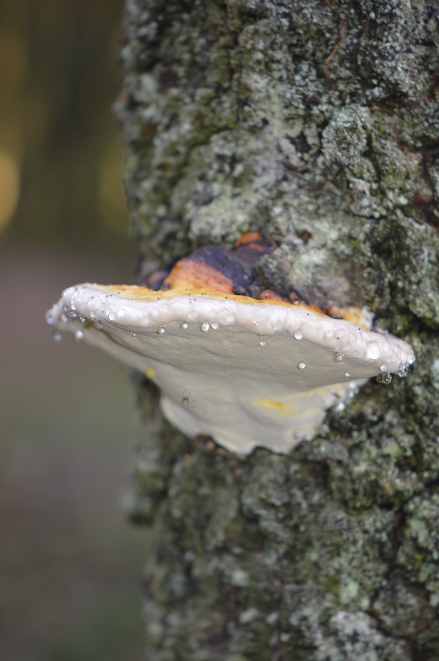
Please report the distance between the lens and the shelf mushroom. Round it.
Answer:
About 22 centimeters from the camera.
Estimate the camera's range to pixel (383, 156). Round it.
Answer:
Maybe 26 centimeters.
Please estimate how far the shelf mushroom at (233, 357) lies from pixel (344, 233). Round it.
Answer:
Around 9 centimeters, point to point.
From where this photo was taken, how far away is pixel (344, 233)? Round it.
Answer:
It's roughly 27 centimeters from the lens.
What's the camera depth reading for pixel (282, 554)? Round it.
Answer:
Roughly 30 centimeters from the viewpoint.
